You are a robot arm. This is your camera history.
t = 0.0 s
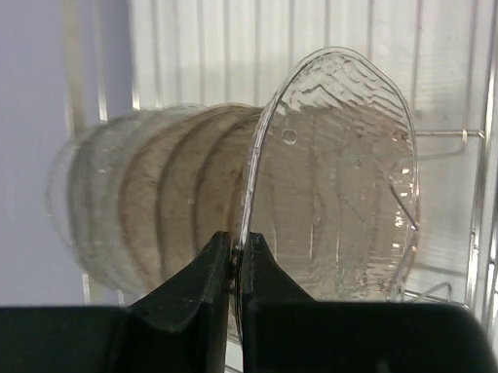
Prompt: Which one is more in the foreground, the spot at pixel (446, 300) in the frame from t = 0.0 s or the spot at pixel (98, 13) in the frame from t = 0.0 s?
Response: the spot at pixel (446, 300) in the frame from t = 0.0 s

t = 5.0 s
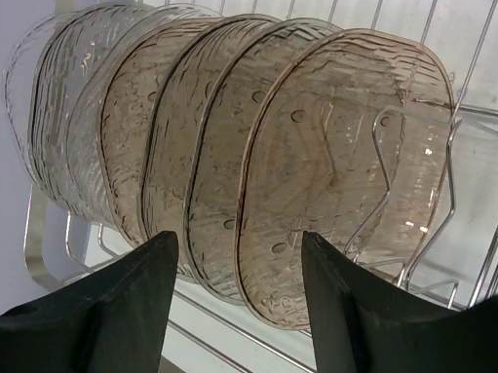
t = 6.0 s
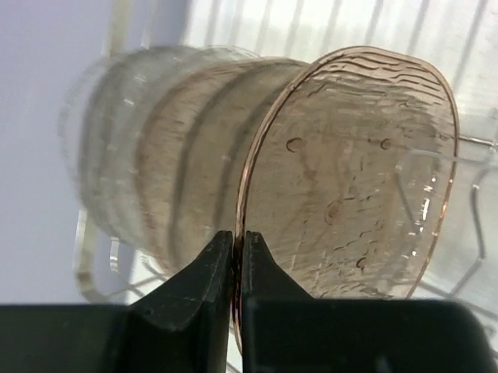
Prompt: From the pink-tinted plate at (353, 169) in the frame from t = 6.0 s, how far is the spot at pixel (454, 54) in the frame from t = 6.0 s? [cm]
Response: 11.1 centimetres

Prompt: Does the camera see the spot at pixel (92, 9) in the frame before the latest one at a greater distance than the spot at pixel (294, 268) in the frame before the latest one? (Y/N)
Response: Y

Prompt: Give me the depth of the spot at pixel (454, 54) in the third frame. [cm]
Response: 23.1 centimetres

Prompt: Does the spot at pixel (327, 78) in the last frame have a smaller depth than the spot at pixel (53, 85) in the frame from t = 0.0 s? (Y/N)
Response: Y

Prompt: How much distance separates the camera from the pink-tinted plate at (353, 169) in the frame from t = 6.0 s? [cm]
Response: 18.8 centimetres

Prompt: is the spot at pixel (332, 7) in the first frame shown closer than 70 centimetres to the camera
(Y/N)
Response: Y

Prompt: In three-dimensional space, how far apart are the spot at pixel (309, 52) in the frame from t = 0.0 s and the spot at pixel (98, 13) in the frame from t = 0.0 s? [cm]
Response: 26.3 centimetres

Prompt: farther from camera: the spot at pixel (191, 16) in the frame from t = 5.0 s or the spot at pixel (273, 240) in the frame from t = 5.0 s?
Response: the spot at pixel (191, 16) in the frame from t = 5.0 s

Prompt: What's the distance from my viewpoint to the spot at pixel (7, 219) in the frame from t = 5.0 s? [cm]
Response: 38.9 centimetres

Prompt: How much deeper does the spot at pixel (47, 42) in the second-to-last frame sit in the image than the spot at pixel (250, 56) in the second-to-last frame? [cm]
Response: 6.5 centimetres

